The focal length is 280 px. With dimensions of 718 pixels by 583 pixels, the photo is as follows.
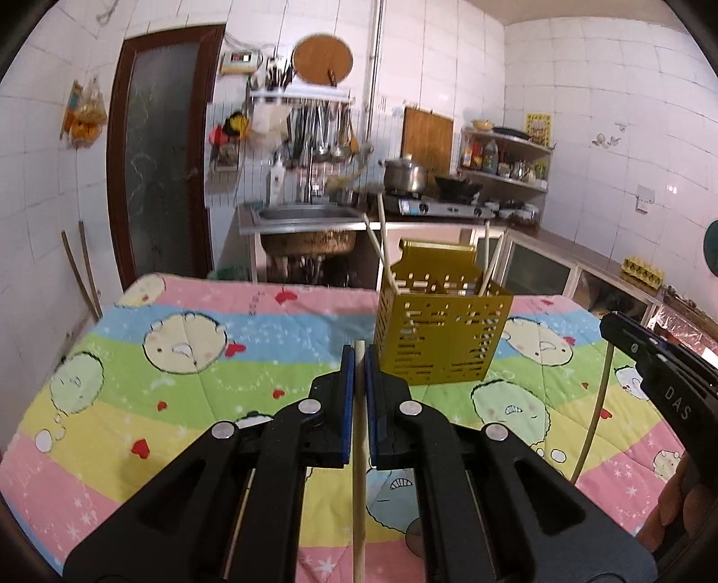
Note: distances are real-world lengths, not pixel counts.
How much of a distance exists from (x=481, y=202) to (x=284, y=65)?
176.5 cm

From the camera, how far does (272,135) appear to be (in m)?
1.21

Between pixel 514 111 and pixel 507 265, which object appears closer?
pixel 507 265

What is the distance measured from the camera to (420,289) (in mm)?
359

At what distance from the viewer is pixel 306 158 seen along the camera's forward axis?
137.5cm

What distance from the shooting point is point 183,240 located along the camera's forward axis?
1.35 meters

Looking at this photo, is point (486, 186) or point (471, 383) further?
point (486, 186)

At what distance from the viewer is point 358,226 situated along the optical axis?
3.708 feet

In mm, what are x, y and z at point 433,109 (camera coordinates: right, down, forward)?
(526, -1242, 1626)

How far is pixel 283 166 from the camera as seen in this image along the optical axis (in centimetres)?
137.5

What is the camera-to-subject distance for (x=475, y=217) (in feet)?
4.92

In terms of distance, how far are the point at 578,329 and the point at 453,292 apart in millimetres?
349

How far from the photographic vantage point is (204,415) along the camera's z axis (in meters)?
0.24

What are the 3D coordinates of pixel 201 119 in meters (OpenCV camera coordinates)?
(-0.843, -0.889, 1.112)

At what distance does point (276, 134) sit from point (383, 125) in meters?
0.69

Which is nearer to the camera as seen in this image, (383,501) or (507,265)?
(383,501)

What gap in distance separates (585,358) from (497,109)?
2.37 meters

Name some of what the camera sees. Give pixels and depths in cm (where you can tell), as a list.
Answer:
- pale wooden chopstick (359,471)
- gold slotted holder (442,330): 29.9 cm
- cartoon-print quilt (189,341): 34.5 cm
